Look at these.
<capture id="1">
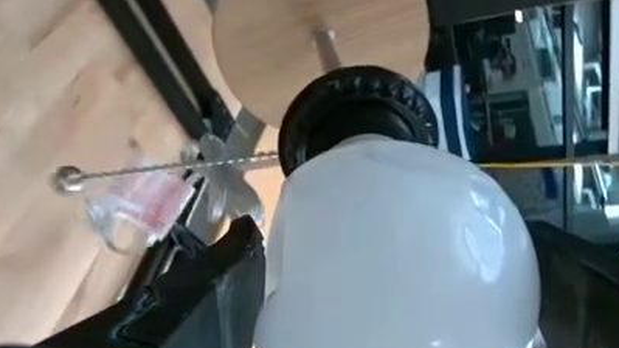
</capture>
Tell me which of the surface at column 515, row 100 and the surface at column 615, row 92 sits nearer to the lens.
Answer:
surface at column 615, row 92
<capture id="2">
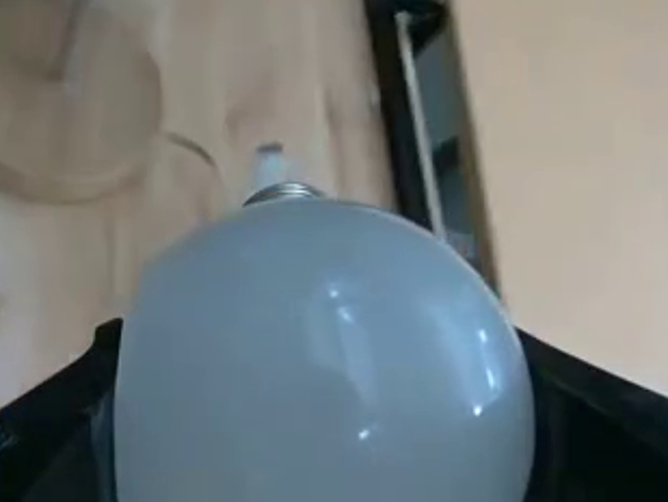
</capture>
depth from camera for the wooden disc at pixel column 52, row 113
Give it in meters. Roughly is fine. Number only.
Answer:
0.4
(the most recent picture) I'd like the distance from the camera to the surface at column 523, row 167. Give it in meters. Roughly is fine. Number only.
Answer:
0.7
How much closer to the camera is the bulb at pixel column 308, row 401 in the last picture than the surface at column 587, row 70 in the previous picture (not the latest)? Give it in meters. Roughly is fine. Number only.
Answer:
3.1
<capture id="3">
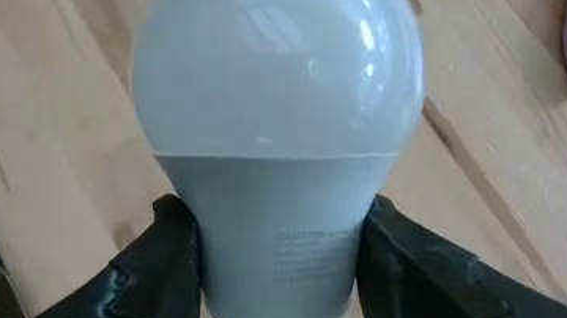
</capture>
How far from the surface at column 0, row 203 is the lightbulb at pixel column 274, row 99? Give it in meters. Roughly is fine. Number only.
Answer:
0.2
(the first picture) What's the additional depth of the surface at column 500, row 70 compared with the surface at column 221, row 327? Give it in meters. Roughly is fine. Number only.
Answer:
3.4
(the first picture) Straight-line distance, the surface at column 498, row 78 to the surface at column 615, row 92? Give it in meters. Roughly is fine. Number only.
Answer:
0.8
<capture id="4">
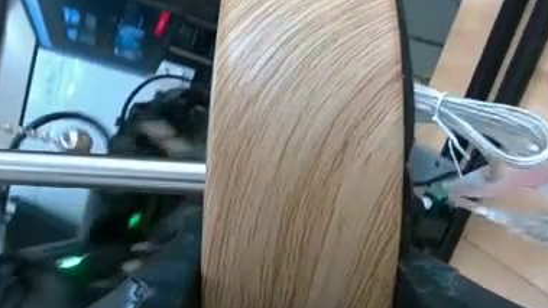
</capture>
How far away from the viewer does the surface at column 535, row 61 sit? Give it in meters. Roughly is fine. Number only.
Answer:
0.6
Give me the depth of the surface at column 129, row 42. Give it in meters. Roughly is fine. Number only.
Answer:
1.0
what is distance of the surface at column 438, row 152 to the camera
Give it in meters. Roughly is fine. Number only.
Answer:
0.7
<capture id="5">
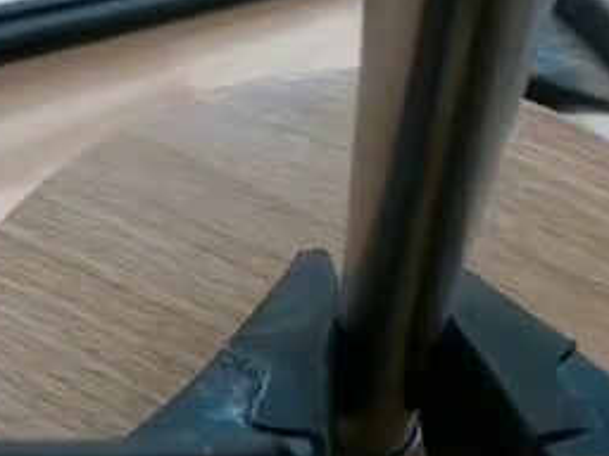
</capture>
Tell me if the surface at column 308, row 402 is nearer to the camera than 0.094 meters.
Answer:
yes
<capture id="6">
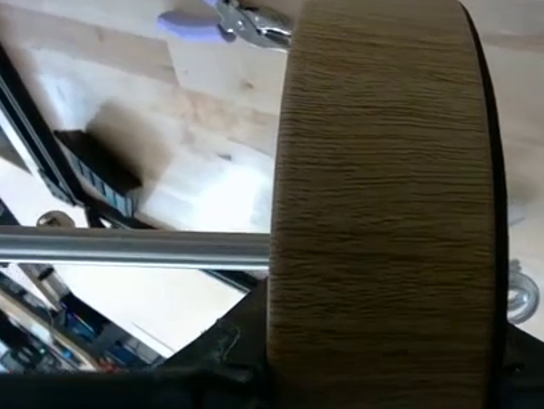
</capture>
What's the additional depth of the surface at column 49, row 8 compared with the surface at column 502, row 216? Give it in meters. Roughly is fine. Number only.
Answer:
0.4
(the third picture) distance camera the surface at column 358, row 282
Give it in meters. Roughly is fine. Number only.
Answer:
0.1
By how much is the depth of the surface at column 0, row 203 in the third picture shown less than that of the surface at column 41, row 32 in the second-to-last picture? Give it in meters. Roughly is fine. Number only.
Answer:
0.1
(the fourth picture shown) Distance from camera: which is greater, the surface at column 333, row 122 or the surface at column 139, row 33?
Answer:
surface at column 139, row 33
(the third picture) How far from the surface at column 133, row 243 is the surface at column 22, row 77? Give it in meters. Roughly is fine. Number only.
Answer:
0.2
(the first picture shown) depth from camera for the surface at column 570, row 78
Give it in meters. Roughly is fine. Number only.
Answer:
3.2
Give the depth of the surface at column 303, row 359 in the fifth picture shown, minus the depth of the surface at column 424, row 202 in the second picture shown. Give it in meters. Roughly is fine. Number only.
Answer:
-0.5
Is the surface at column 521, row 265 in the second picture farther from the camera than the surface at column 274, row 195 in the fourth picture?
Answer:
yes
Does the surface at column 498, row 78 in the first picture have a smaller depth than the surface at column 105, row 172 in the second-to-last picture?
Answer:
no
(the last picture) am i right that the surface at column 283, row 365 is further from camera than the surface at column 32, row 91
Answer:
no
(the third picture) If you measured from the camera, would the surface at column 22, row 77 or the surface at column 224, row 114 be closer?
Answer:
surface at column 224, row 114
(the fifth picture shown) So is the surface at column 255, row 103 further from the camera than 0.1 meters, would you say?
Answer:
yes
